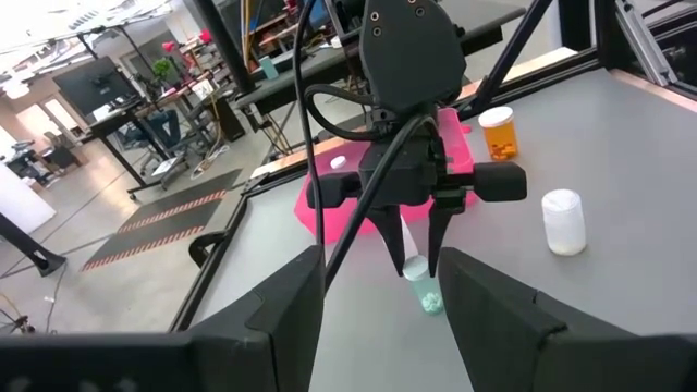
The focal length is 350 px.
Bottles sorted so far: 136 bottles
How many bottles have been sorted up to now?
136 bottles

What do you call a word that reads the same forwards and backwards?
It's called a palindrome.

Estimate depth: the spot at 268,245. In meters, please. Leave out the unit.
0.58

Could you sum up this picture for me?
A black robot gripper is working at a grey tabletop with a few small bottles and a bright pink object on it.

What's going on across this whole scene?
Black robotic grippers reach over a grey table holding an orange bottle, a white bottle, a small greenish container and something bright pink. Behind the table is a bright workspace with desks, monitors and a dark floor mat edged with red stripes.

